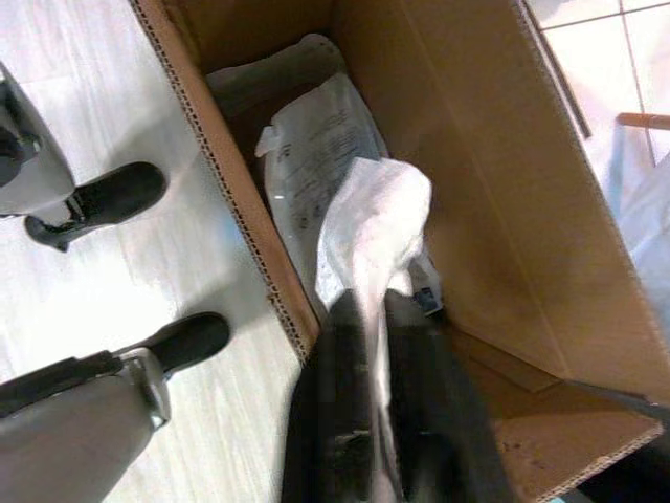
### What's the depth of the box at [492, 198] in this frame? Report lengths in inches. Digits only.
13.4

### Which is at a greater distance from the camera, the printed plastic pouch at [314, 147] or the tissue at [372, 231]?
printed plastic pouch

### Depth of pixel [640, 31] from the viewer? Report lengths in inches. Digits only.
29.3

### Say whether pixel [265, 390] is located less than 50 inches from the camera that shot this. (Y/N)
Y

